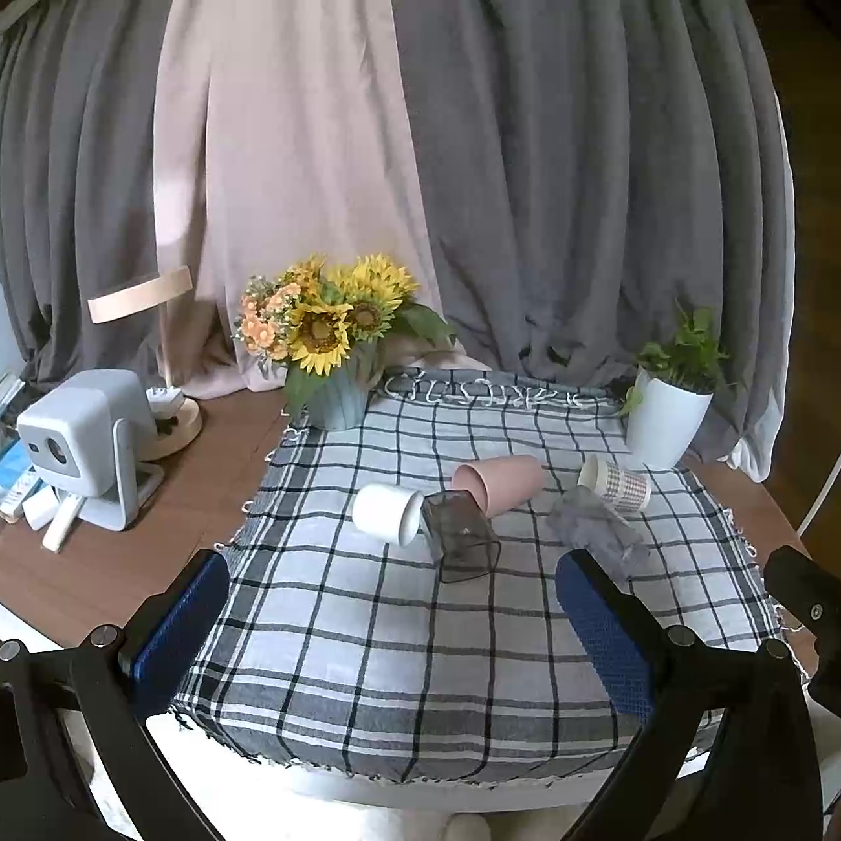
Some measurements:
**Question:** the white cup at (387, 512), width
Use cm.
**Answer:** 7.8 cm.

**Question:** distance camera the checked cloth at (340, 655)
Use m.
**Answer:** 0.332 m.

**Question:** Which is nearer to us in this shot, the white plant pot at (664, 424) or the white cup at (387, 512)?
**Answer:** The white cup.

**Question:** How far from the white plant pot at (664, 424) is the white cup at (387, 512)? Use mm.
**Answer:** 454 mm.

